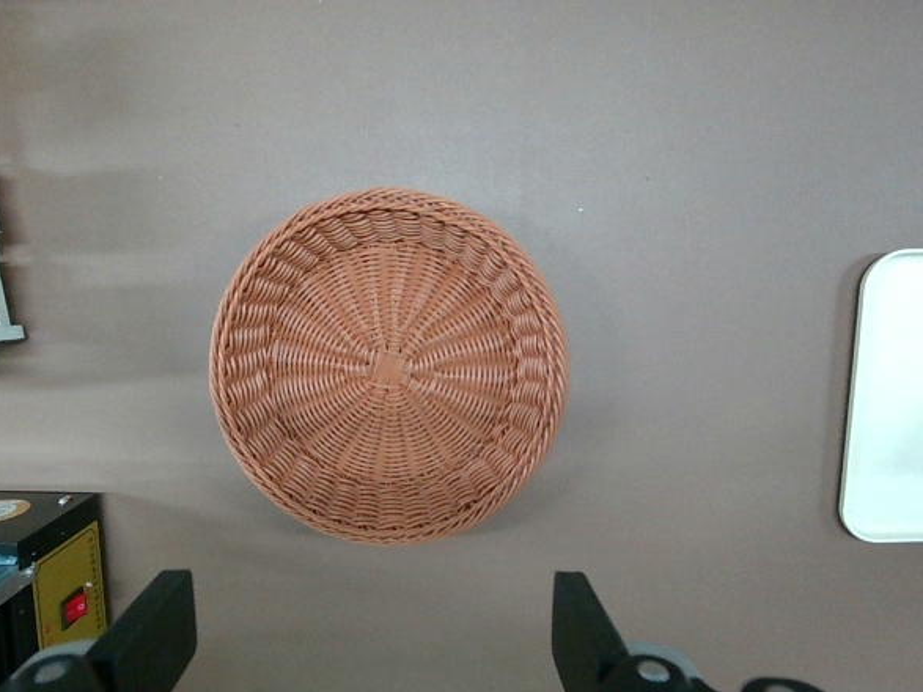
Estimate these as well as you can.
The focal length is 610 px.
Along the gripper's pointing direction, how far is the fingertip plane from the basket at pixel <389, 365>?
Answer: 15.1 inches.
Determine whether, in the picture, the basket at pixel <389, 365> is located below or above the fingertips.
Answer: Above.
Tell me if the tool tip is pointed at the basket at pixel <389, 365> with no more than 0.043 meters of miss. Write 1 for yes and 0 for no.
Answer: 1
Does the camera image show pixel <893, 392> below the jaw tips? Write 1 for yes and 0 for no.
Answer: 0.
